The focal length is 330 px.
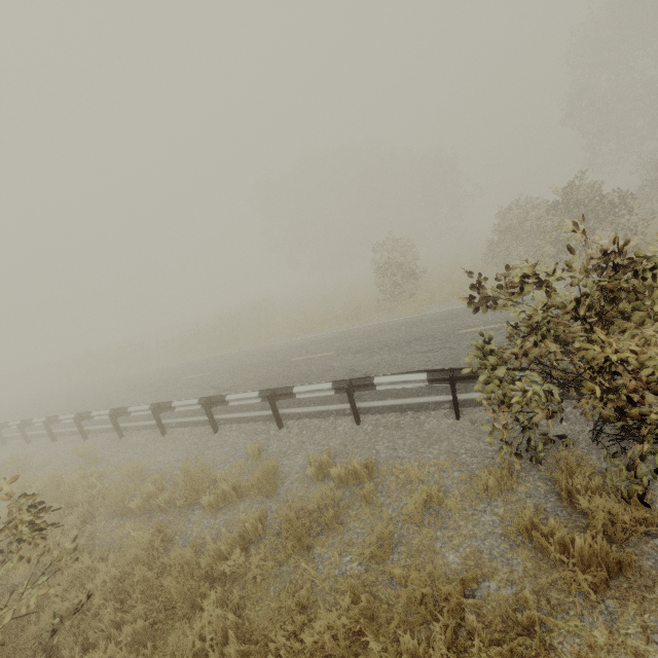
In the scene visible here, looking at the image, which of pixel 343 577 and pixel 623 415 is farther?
pixel 343 577

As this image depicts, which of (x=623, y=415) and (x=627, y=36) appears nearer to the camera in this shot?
(x=623, y=415)

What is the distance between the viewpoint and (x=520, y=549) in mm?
3316

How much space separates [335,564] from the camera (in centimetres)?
385

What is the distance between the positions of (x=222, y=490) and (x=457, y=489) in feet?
12.1

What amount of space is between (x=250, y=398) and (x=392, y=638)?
563 cm

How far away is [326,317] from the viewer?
19.5 meters

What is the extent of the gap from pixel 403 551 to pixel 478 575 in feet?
3.06

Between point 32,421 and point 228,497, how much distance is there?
12.1 m

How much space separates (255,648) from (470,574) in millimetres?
2065

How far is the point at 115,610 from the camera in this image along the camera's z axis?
4.38 m

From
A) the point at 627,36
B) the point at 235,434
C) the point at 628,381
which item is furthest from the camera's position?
the point at 627,36

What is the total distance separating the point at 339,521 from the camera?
4.43 metres

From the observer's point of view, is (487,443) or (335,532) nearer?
(335,532)

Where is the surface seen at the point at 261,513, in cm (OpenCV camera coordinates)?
(-97, 265, 473)

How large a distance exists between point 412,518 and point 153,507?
4.58 meters

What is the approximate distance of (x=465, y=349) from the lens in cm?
817

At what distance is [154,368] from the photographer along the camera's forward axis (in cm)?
2017

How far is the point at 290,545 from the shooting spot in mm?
3912

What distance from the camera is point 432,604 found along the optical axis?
9.73ft

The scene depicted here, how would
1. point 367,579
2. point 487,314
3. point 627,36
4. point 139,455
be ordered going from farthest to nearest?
1. point 627,36
2. point 487,314
3. point 139,455
4. point 367,579

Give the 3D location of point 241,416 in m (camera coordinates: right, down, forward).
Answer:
(-2.31, 2.31, 8.64)
